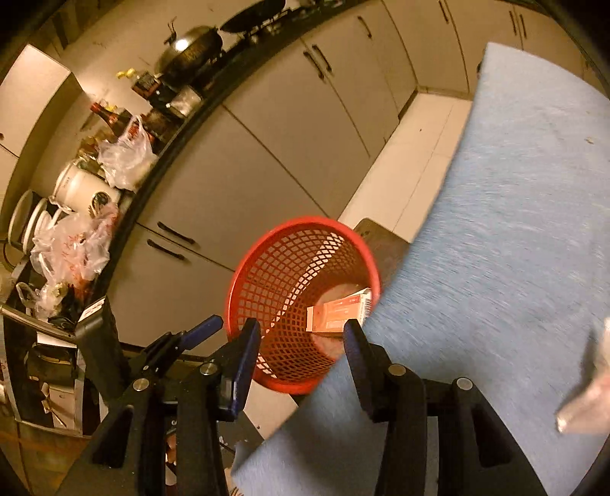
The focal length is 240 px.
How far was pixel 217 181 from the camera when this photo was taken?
0.604m

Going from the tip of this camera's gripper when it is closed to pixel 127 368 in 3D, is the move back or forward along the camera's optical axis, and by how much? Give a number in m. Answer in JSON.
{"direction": "forward", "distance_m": 0.021}

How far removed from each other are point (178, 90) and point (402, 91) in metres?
1.174

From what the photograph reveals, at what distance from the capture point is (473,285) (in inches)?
4.41

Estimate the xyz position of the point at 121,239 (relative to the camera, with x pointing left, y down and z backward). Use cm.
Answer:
(45.7, -5.9, -46.8)

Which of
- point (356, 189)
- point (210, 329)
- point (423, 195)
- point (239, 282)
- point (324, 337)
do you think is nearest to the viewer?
point (210, 329)

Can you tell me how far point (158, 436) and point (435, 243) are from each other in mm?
173

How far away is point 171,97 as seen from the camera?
490 mm

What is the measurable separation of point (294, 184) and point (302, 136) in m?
0.178

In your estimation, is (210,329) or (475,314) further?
(210,329)

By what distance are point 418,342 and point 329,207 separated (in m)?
0.919

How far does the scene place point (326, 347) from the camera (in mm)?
392

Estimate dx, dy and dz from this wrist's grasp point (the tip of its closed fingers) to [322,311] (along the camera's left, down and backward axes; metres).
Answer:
(-0.034, 0.038, -0.227)

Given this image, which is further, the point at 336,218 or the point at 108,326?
the point at 336,218

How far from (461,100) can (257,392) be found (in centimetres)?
197.0

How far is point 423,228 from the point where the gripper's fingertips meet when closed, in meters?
0.107

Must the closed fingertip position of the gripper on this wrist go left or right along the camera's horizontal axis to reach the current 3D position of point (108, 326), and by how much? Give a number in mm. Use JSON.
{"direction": "left", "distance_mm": 166}

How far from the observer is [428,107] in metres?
1.026

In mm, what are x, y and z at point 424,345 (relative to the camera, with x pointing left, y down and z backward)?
(-73, 48, -116)

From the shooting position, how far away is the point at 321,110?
724 millimetres

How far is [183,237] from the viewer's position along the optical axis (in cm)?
60.0

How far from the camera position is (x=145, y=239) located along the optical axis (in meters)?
0.524

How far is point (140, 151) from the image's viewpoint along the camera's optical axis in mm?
429

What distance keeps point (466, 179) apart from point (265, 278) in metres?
0.289

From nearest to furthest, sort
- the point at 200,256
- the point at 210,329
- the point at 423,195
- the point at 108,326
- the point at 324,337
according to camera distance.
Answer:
the point at 108,326
the point at 210,329
the point at 324,337
the point at 200,256
the point at 423,195

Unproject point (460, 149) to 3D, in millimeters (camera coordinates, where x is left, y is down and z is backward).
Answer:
(-135, -95, -145)

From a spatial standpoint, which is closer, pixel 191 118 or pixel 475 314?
pixel 475 314
